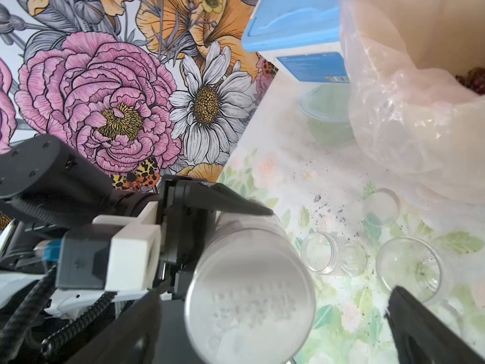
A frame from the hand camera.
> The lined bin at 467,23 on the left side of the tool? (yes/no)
No
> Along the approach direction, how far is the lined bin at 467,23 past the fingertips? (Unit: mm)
Approx. 277mm
